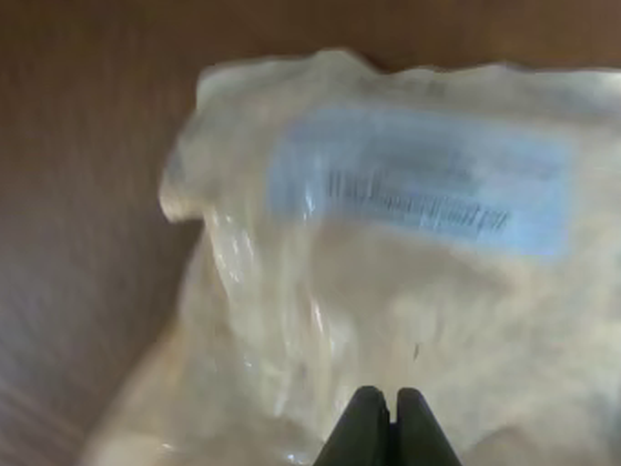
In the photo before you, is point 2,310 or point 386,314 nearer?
point 386,314

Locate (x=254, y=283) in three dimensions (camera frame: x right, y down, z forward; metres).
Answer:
(-0.017, 0.015, 0.189)

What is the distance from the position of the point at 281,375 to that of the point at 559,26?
0.14 metres

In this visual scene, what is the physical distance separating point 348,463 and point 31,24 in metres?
0.20

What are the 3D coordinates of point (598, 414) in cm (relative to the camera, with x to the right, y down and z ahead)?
(8.6, 5.4, 17.0)

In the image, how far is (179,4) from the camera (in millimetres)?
199

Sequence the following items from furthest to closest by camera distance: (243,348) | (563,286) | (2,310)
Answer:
(2,310) → (243,348) → (563,286)

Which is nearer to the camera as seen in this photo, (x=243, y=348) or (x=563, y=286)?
(x=563, y=286)

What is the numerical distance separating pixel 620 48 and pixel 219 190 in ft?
0.44

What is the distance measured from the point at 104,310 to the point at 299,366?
0.224ft

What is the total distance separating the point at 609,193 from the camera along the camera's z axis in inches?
6.58

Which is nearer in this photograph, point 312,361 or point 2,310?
point 312,361

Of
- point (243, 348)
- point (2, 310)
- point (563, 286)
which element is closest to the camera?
point (563, 286)

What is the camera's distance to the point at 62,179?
0.681 ft

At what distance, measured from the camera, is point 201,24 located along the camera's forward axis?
0.20 metres

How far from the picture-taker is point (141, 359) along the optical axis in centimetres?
20.2

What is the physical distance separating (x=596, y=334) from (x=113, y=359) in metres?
0.15

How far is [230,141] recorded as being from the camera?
0.633ft

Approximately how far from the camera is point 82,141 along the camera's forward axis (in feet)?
0.68

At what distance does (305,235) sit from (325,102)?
4.2cm

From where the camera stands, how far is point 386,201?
17.9cm

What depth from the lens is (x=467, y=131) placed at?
0.17 m

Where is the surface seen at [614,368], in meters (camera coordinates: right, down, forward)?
(0.091, 0.041, 0.168)
